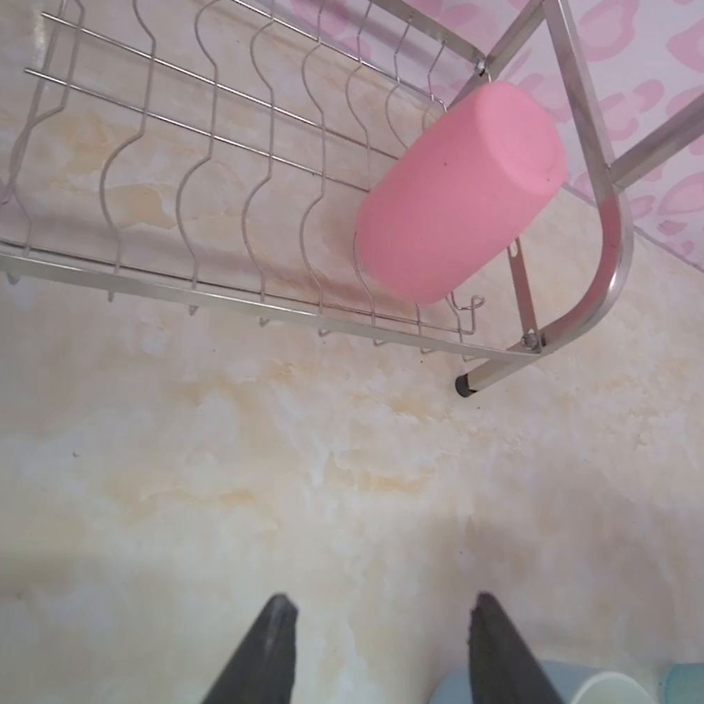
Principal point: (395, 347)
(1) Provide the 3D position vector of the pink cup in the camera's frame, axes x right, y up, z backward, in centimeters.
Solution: 4.6, 7.6, -21.7
